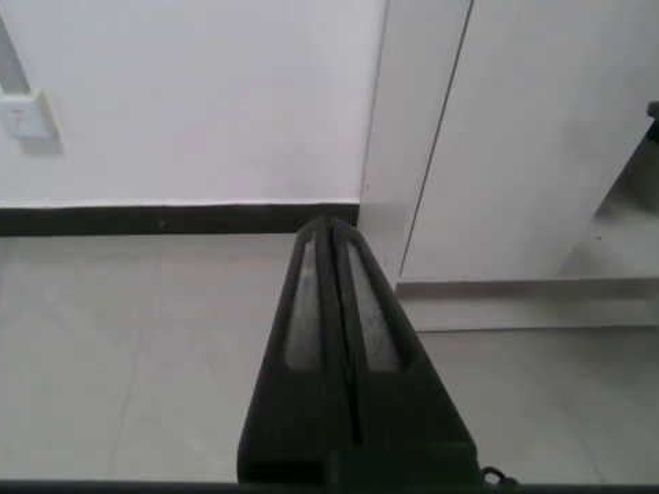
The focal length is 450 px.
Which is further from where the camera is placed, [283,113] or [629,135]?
[283,113]

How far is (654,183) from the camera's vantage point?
68.2 centimetres

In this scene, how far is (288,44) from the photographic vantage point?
22.44 inches

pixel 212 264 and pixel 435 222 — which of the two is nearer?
pixel 435 222

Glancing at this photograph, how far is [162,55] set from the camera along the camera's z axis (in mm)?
555

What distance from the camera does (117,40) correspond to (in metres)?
0.536

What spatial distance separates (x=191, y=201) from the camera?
2.291 feet

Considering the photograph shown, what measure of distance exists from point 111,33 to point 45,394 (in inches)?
18.21

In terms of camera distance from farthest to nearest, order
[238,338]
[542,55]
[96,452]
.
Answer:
[238,338], [96,452], [542,55]

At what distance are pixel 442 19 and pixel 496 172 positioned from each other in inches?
6.33

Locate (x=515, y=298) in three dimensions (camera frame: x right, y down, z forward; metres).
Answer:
(0.284, 0.080, 0.709)

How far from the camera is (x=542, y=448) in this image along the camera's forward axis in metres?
0.563

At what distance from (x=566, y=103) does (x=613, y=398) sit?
42.6 cm

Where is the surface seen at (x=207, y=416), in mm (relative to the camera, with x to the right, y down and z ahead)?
(-152, 211, 538)

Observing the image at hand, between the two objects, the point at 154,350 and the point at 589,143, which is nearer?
the point at 589,143

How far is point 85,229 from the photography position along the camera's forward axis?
69.1 cm

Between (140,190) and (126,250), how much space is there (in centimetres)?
10.4

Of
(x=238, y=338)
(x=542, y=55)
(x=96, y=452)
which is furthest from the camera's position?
(x=238, y=338)

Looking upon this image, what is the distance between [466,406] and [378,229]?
0.258 meters

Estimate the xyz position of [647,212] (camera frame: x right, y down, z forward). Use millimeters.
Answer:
(469, -52, 694)

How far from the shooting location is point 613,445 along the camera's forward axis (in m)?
0.579

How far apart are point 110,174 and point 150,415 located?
14.07 inches

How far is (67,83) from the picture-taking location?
1.829 ft
